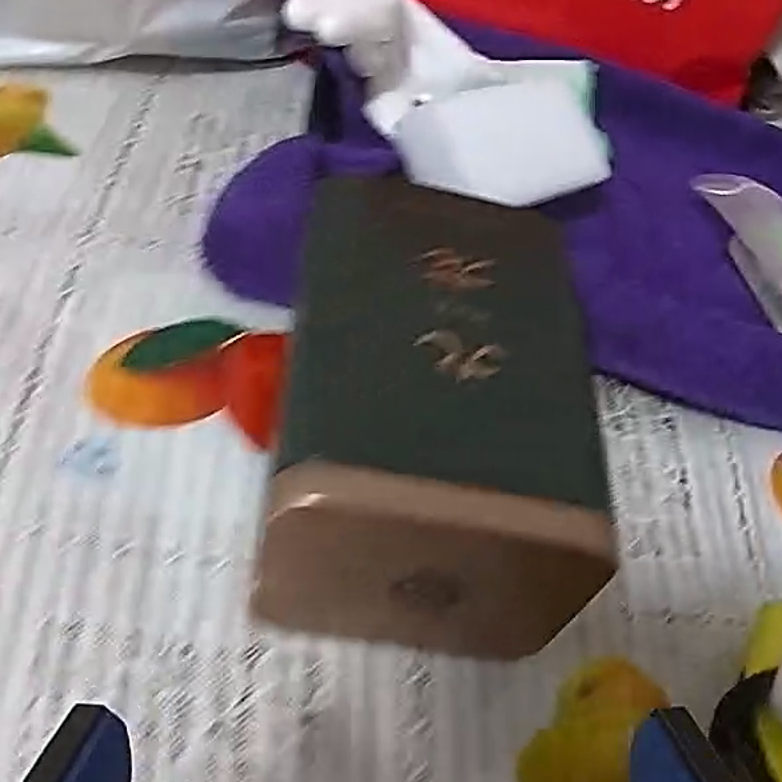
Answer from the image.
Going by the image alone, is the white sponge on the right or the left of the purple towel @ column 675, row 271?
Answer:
left
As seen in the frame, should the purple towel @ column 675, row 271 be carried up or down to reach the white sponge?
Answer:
up
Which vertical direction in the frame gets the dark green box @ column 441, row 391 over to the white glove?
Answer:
up
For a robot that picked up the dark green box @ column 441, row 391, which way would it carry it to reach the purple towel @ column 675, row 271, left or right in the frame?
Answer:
right
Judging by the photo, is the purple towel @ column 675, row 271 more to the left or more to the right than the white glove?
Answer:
right
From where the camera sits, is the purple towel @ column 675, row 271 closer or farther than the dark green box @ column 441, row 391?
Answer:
farther
